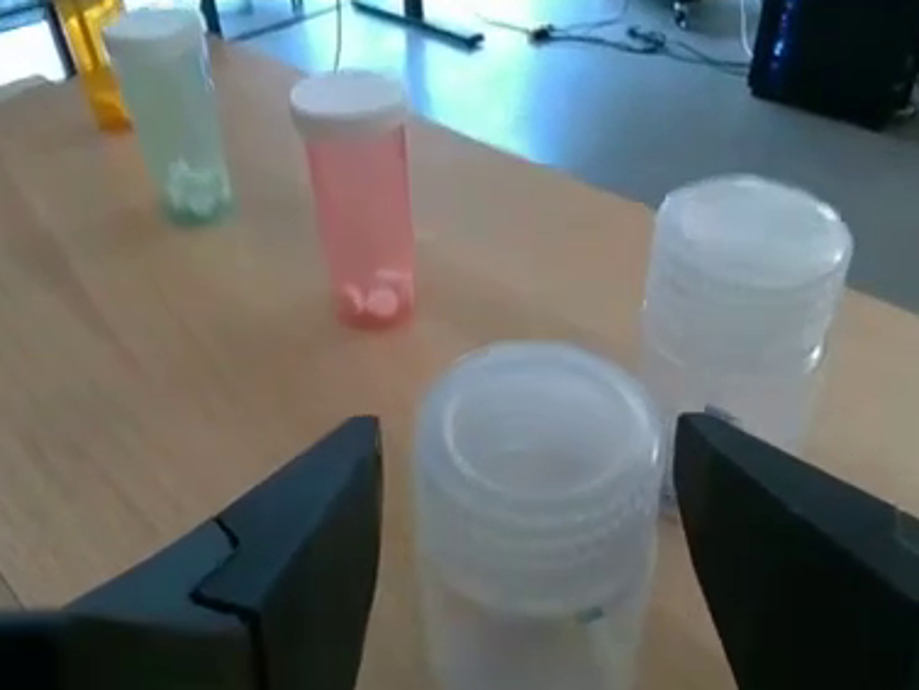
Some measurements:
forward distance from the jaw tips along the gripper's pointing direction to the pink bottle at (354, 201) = 87 mm.
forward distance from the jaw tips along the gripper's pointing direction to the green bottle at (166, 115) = 136 mm.
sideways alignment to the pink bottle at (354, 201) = Left by 37 mm.
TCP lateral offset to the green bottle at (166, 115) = Left by 97 mm.
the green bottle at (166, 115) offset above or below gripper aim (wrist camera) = Up by 29 mm.
